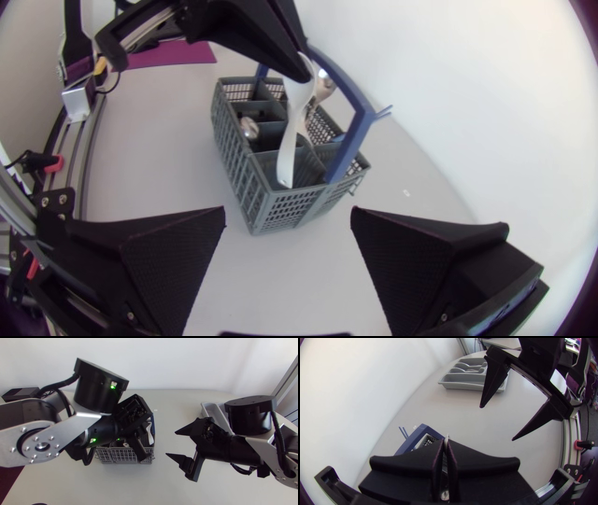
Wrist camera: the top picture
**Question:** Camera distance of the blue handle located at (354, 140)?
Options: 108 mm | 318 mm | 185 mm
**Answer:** 185 mm

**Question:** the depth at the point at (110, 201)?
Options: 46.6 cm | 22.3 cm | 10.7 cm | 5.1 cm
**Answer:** 22.3 cm

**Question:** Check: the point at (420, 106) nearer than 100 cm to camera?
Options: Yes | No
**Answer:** Yes

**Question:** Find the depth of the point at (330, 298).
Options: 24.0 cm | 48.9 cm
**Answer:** 24.0 cm

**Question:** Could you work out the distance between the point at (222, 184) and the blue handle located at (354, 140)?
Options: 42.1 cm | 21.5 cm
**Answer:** 21.5 cm

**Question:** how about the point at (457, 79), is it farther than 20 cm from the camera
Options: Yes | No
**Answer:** Yes

